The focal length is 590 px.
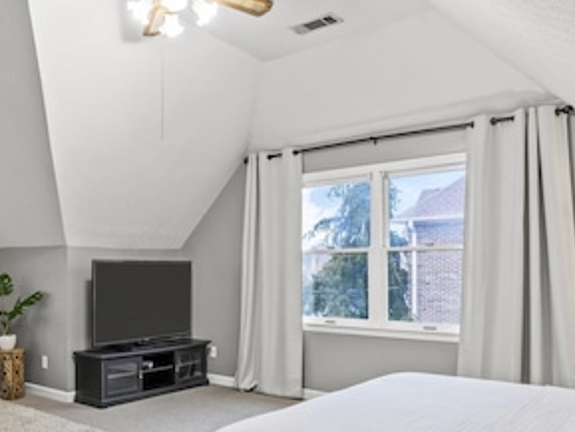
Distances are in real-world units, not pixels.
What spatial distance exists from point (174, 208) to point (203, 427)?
2.19 metres

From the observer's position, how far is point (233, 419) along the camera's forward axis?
445 centimetres

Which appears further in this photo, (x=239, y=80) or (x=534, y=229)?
(x=239, y=80)

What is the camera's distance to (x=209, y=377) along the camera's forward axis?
5722 millimetres

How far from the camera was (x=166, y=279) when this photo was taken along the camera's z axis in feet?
18.0

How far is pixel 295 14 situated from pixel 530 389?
2.82 m

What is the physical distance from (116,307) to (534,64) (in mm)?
3523

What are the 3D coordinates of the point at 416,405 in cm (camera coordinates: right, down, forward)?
(52, 81, 260)

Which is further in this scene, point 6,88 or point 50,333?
point 50,333

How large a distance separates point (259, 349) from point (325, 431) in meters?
3.37

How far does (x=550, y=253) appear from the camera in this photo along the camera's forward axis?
428 centimetres

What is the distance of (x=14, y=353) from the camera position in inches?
187

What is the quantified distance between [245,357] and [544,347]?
2.39 metres

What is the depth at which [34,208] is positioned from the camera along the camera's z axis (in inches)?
183

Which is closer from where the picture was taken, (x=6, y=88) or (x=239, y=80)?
(x=6, y=88)

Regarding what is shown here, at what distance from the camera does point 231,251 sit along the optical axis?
5.75 metres

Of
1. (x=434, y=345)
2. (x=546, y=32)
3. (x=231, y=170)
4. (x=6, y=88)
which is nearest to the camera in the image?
(x=546, y=32)

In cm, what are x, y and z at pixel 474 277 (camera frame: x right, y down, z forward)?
(124, 45, 447)

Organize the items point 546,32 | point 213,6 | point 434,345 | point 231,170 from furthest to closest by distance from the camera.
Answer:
point 231,170 → point 434,345 → point 213,6 → point 546,32

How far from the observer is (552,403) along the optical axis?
2784mm

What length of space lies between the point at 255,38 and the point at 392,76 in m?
1.08

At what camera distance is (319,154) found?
17.6 feet

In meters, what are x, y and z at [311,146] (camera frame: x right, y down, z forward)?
(0.16, -0.59, 5.34)
